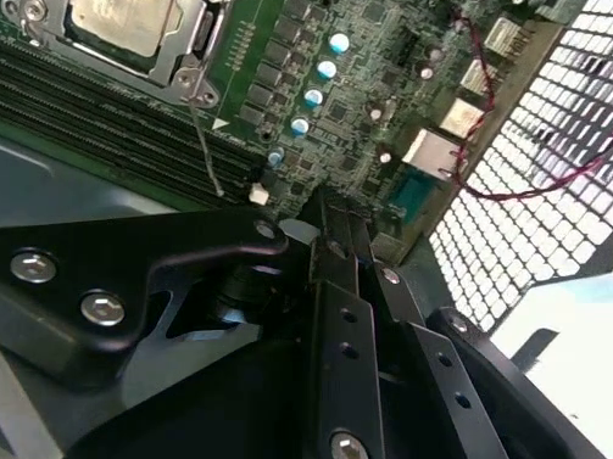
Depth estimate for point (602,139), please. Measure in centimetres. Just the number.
13.8
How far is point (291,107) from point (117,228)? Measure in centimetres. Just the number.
15.9
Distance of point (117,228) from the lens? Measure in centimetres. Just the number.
8.6
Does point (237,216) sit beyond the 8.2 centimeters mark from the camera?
yes
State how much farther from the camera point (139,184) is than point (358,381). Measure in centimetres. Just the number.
17.6
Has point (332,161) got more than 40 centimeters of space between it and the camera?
no
